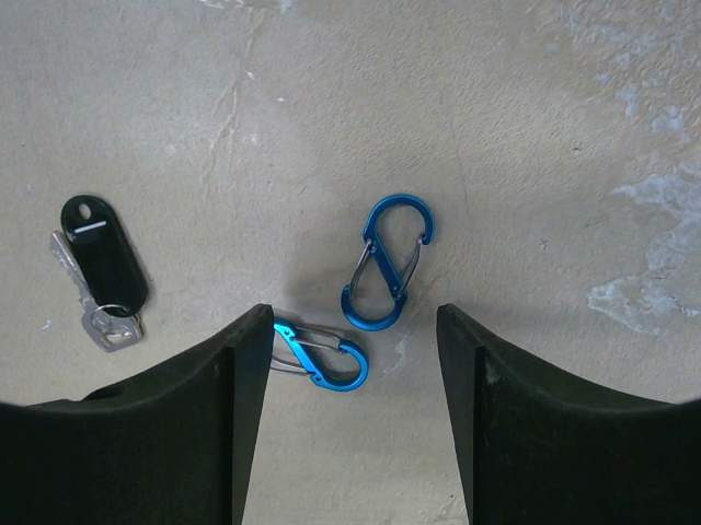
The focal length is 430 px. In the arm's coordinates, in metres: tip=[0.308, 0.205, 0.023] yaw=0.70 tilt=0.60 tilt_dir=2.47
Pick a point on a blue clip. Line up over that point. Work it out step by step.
Blue clip: at (398, 279)
Where the gripper would land: (357, 304)
Gap right in the picture ≈ 0.015 m
Gap up in the picture ≈ 0.011 m
Picture right, in the arm's axes = (cos(yaw), sin(yaw)) = (cos(0.70), sin(0.70)) = (0.765, 0.644)
Picture up, in the arm's axes = (-sin(yaw), cos(yaw)) = (-0.644, 0.765)
Move = gap right × picture right + gap up × picture up = 0.015 × (0.765, 0.644) + 0.011 × (-0.644, 0.765) = (0.004, 0.018) m
New position = tip + move = (0.308, 0.205) + (0.004, 0.018) = (0.312, 0.223) m
Distance to move = √(0.004² + 0.018²) = 0.018 m
Lined up to begin with (within 0.02 m)? 0.018 < 0.02, so yes
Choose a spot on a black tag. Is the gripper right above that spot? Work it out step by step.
Black tag: at (101, 248)
Where the gripper would land: (357, 304)
Gap right in the picture ≈ -0.097 m
Gap up in the picture ≈ 0.019 m
Picture right, in the arm's axes = (cos(yaw), sin(yaw)) = (cos(0.70), sin(0.70)) = (0.765, 0.644)
Picture up, in the arm's axes = (-sin(yaw), cos(yaw)) = (-0.644, 0.765)
Move = gap right × picture right + gap up × picture up = -0.097 × (0.765, 0.644) + 0.019 × (-0.644, 0.765) = (-0.086, -0.048) m
New position = tip + move = (0.308, 0.205) + (-0.086, -0.048) = (0.222, 0.157) m
Distance to move = √((-0.086)² + (-0.048)²) = 0.098 m
Lined up (within 0.02 m)? 0.098 ≥ 0.02, so no
